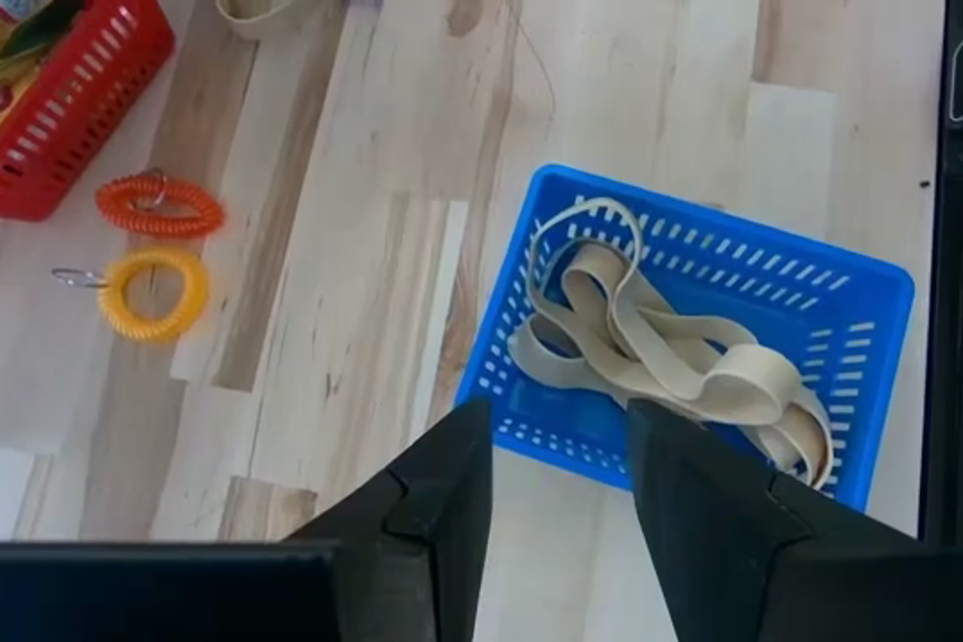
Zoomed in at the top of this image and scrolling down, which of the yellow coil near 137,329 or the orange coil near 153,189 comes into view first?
The orange coil.
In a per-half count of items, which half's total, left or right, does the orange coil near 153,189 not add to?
Right.
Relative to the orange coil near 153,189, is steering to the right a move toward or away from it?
Away from.
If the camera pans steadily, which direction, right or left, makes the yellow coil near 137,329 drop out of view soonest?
Right.
